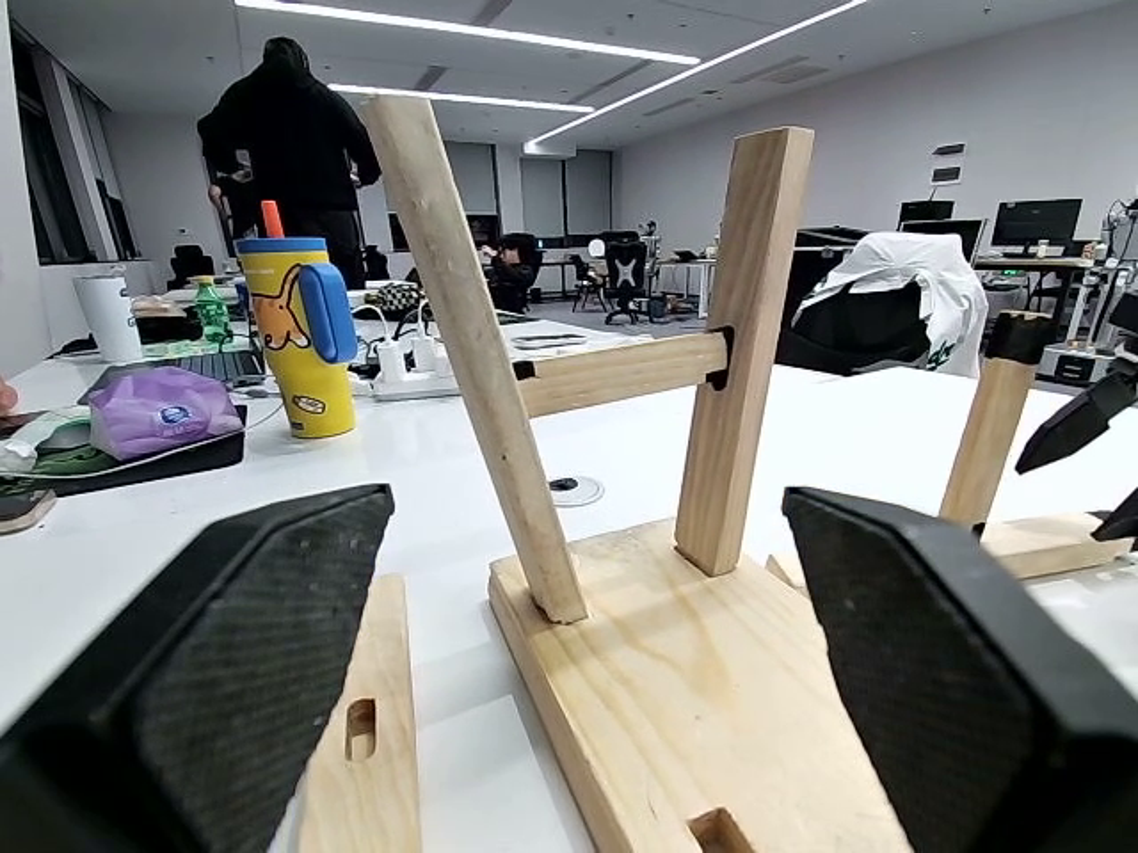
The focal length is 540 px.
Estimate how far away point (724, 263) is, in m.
0.256
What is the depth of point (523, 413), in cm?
21.2
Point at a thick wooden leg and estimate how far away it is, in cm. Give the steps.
Position in the image: (772, 160)
Edges: (698, 567), (777, 130)
Span in the image = √((777 - 698)² + (567 - 130)²) = 444 px
Physical span ≈ 20.4 cm
Distance from the camera = focal length · physical span / span in the image = 540 · 20.4 / 444 = 24.8 cm
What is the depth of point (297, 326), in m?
0.575
